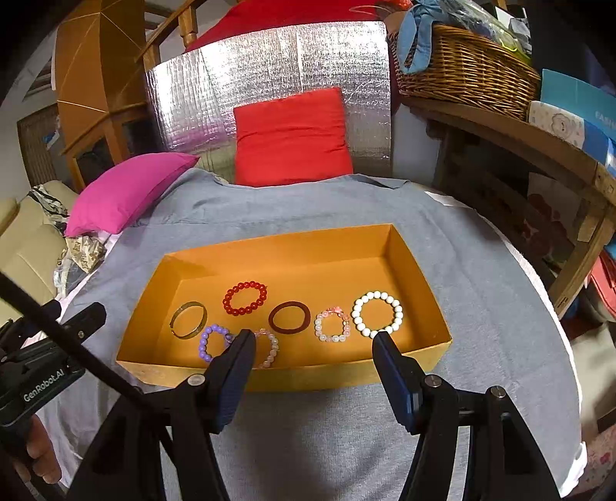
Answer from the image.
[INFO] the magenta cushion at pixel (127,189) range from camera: 438 mm.
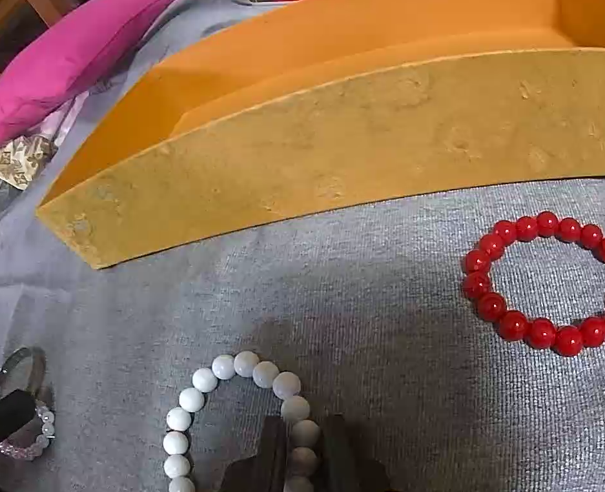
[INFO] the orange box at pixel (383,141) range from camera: 149 mm.
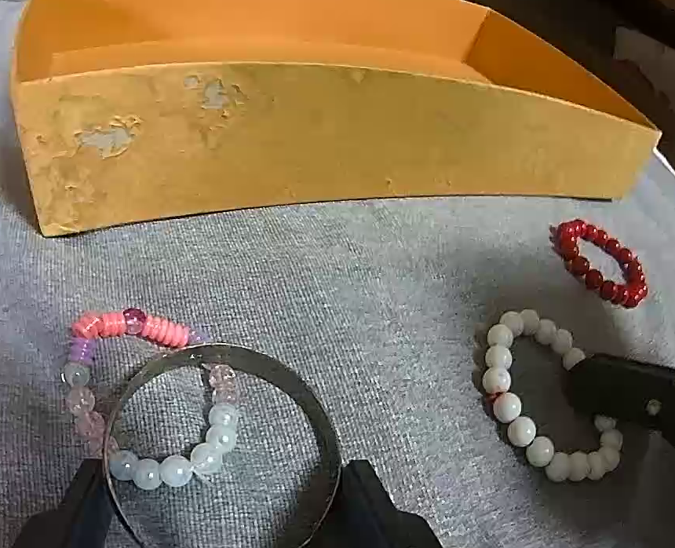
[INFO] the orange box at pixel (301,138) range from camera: 169 mm.
